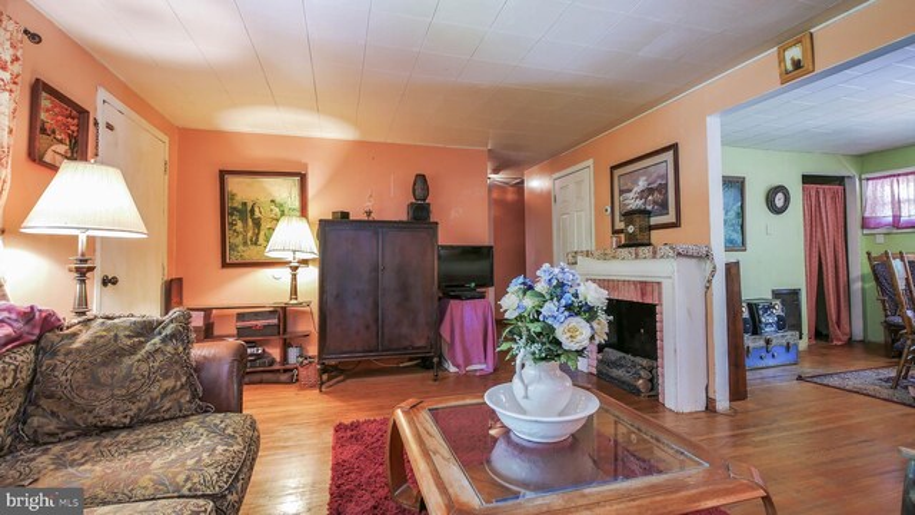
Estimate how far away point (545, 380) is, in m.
1.261
